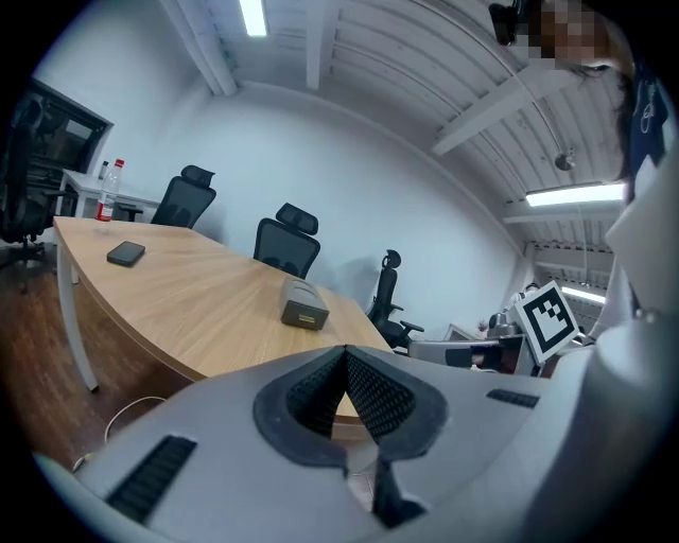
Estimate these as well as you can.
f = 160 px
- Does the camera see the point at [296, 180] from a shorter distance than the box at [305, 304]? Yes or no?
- No.
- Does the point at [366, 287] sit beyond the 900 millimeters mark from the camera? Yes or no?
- Yes.
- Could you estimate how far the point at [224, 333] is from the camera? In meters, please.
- Approximately 0.247 meters.
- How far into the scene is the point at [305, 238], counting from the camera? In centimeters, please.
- 128.9 centimeters, roughly.
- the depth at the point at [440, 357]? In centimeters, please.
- Close to 14.5 centimeters.
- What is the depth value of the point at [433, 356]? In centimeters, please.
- It's roughly 15.1 centimeters from the lens.
